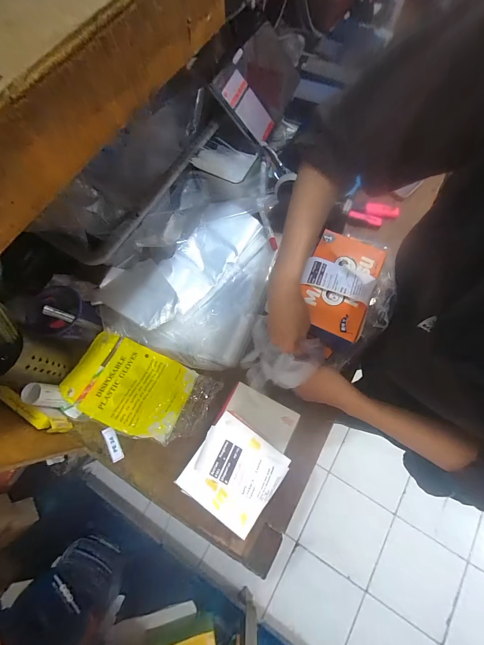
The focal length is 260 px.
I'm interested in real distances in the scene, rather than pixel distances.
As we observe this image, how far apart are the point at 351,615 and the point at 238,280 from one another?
1409 millimetres

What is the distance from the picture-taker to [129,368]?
1.610 feet

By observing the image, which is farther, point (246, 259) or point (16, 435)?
point (246, 259)

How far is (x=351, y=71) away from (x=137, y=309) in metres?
0.961

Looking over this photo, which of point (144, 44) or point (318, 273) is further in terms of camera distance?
point (318, 273)

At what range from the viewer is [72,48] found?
0.169 meters

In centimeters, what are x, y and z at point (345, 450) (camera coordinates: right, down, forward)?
(47.4, 58.8, 120.1)

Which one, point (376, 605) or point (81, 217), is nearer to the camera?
point (81, 217)

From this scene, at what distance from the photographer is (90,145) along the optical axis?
0.213 metres

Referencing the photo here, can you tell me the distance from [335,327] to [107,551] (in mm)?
1152

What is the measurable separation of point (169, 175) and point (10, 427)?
0.526 metres

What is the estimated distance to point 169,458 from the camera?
1.457 feet

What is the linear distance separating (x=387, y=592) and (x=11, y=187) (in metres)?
1.674

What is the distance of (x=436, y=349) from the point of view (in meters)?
0.244

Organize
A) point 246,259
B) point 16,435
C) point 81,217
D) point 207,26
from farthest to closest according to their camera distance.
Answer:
point 246,259 > point 81,217 > point 16,435 > point 207,26

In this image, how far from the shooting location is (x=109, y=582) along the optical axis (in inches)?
35.44

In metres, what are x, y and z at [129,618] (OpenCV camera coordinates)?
(-0.377, 0.998, 0.884)

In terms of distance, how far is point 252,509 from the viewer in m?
0.325

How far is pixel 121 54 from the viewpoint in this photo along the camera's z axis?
197mm

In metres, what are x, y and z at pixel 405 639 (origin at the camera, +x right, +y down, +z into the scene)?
(0.634, 1.229, 1.018)

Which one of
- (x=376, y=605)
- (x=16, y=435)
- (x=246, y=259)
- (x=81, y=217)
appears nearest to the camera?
(x=16, y=435)

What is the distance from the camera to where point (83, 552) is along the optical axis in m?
0.904

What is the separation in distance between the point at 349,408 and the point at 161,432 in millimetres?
302
